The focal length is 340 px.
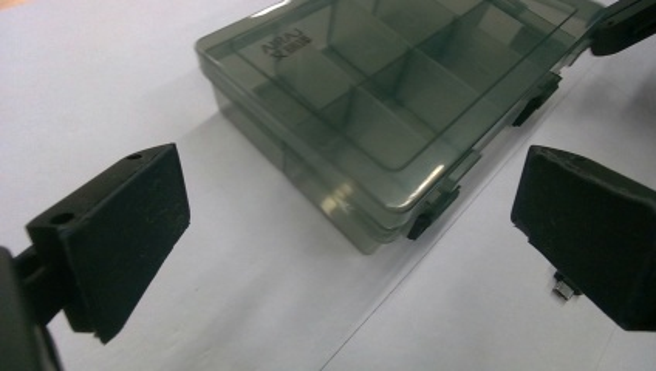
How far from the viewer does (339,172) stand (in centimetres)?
14.5

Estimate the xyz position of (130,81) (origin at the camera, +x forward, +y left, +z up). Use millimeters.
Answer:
(208, 123, 65)

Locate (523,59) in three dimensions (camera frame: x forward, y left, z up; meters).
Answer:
(0.196, -0.115, 0.074)

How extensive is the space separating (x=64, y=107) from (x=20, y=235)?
7.8 centimetres

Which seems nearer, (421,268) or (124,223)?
(124,223)

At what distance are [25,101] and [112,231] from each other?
192mm

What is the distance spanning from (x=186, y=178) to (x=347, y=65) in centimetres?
11.1

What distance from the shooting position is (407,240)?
179 mm

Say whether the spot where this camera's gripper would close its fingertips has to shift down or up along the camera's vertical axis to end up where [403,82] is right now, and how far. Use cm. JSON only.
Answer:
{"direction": "up", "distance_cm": 5.3}

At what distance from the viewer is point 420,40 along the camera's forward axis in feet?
0.655

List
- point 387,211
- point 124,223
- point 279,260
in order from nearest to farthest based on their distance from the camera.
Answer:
point 124,223 → point 387,211 → point 279,260

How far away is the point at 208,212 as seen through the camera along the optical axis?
0.570 ft

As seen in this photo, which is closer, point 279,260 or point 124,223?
point 124,223

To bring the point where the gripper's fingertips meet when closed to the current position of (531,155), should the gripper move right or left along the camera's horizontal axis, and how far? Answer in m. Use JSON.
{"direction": "right", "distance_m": 0.047}

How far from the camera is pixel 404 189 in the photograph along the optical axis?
14.4 cm

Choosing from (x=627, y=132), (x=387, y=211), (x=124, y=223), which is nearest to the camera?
(x=124, y=223)

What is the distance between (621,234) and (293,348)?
0.417ft

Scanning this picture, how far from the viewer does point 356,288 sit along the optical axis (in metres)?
0.164

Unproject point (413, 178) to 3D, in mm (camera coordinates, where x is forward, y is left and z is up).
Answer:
(147, -38, 3)

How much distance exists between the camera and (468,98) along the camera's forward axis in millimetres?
180

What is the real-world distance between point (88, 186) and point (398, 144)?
12.3 centimetres

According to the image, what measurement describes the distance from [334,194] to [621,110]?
0.817ft

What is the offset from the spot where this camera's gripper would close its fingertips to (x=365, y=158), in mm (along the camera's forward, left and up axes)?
(44, -12, 8)

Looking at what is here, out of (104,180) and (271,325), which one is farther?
(271,325)

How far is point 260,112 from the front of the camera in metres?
0.157

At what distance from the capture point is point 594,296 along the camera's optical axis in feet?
0.232

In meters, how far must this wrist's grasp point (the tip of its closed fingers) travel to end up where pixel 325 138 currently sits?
0.050
